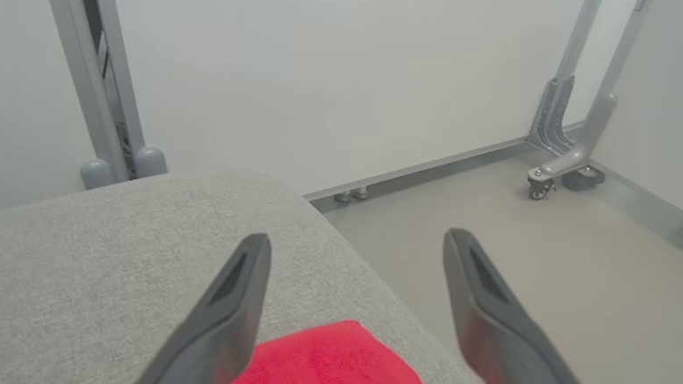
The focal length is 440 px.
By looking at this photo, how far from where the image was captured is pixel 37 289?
25.3 centimetres

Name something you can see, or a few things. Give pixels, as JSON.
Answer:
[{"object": "floor", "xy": [581, 278]}]

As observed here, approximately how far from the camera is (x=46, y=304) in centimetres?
24.5

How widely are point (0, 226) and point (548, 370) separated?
357 millimetres

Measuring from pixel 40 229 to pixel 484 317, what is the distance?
32.4cm

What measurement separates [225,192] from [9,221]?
150 millimetres

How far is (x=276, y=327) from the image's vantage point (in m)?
0.25

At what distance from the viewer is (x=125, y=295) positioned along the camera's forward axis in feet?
0.84

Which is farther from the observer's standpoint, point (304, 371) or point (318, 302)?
point (318, 302)

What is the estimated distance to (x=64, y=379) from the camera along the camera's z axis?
0.21 m

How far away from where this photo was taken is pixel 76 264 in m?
0.27

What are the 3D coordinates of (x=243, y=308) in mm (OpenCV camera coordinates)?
(-19, 23, 84)

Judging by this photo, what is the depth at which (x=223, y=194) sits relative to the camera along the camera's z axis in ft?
1.17

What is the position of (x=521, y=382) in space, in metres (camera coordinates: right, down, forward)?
(0.029, 0.030, 0.067)

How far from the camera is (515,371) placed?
69 mm

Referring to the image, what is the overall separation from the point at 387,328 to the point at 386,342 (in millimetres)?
11

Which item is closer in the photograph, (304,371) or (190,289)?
(304,371)
